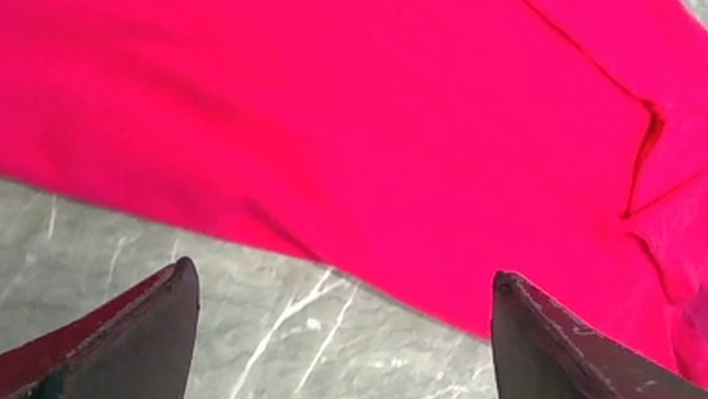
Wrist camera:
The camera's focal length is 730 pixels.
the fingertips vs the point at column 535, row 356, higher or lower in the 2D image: higher
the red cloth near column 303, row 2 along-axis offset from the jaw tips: 0.16 m
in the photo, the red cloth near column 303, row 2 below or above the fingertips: above
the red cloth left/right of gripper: left
